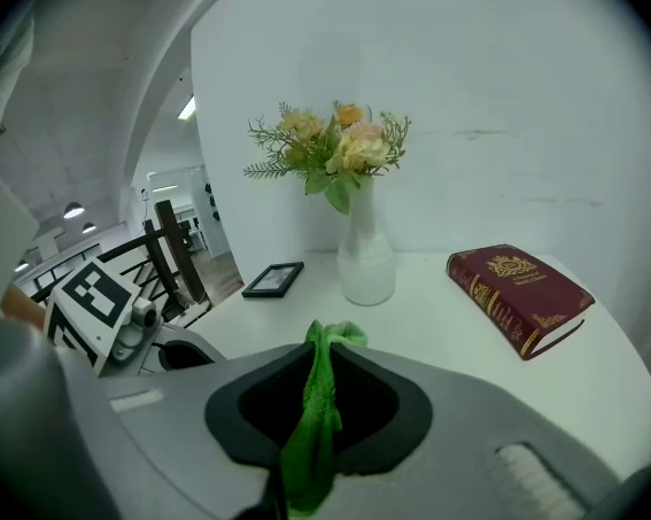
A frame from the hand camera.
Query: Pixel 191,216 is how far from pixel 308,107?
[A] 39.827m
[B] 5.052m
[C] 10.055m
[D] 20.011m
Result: [B] 5.052m
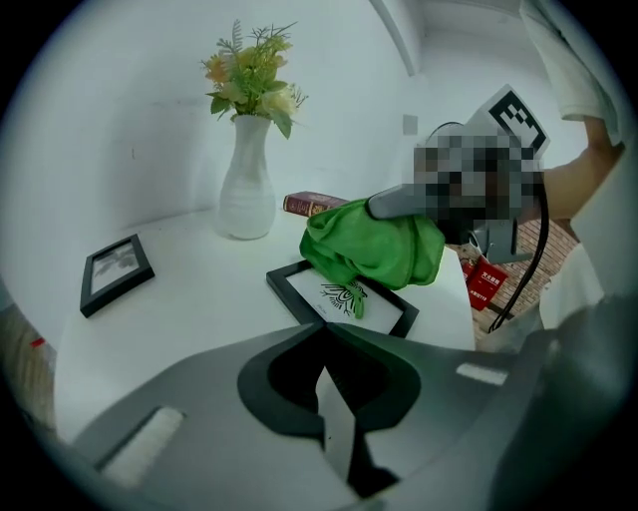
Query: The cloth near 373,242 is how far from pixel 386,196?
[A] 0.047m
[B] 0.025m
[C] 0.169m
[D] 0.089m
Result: [A] 0.047m
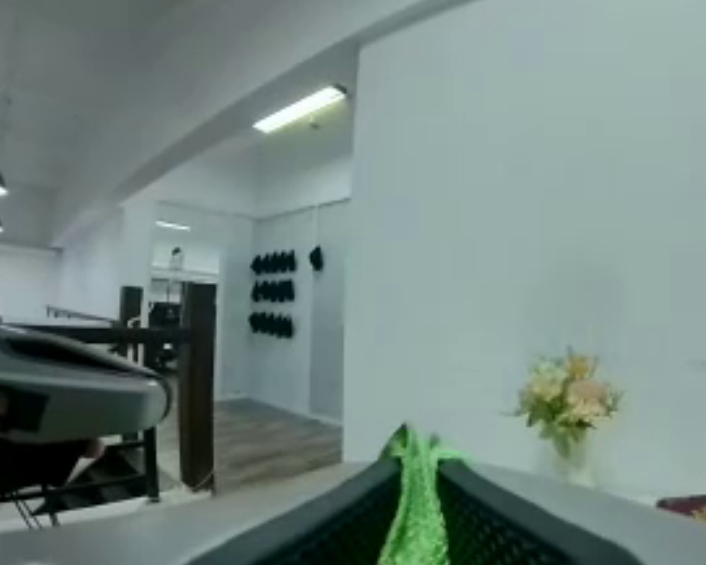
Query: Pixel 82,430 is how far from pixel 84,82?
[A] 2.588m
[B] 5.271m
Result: [B] 5.271m
